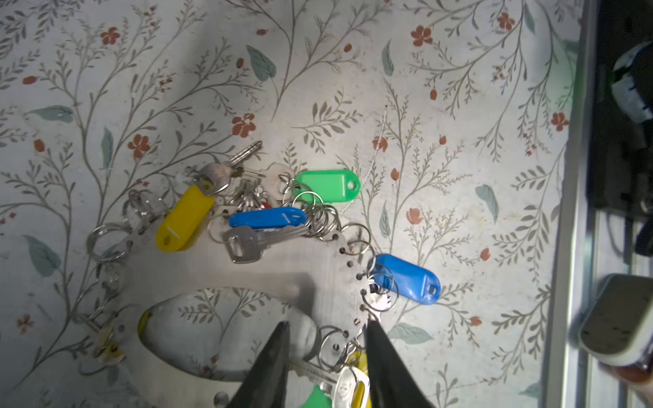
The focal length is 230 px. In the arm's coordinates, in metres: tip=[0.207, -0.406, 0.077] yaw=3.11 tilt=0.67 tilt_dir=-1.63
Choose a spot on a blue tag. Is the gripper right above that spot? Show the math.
Blue tag: at (418, 282)
Where the gripper would land: (322, 305)
Gap right in the image ≈ 0.065 m
Gap up in the image ≈ 0.013 m
Image right, in the arm's axes = (cos(yaw), sin(yaw)) = (cos(3.11), sin(3.11)) = (-1.000, 0.032)
Image up, in the arm's axes = (-sin(yaw), cos(yaw)) = (-0.032, -1.000)
Move = gap right × image right + gap up × image up = 0.065 × (-1.000, 0.032) + 0.013 × (-0.032, -1.000) = (-0.065, -0.011) m
New position = tip + move = (0.207, -0.406) + (-0.065, -0.011) = (0.142, -0.417) m
Distance to move = √((-0.065)² + (-0.011)²) = 0.066 m
Lined up (within 0.02 m)? 0.066 ≥ 0.02, so no
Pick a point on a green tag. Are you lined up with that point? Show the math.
Green tag: at (336, 184)
Where the gripper would land: (322, 305)
Gap right in the image ≈ 0.011 m
Gap up in the image ≈ 0.077 m
Image right, in the arm's axes = (cos(yaw), sin(yaw)) = (cos(3.11), sin(3.11)) = (-1.000, 0.032)
Image up, in the arm's axes = (-sin(yaw), cos(yaw)) = (-0.032, -1.000)
Move = gap right × image right + gap up × image up = 0.011 × (-1.000, 0.032) + 0.077 × (-0.032, -1.000) = (-0.013, -0.077) m
New position = tip + move = (0.207, -0.406) + (-0.013, -0.077) = (0.194, -0.483) m
Distance to move = √((-0.013)² + (-0.077)²) = 0.078 m
Lined up (within 0.02 m)? 0.078 ≥ 0.02, so no
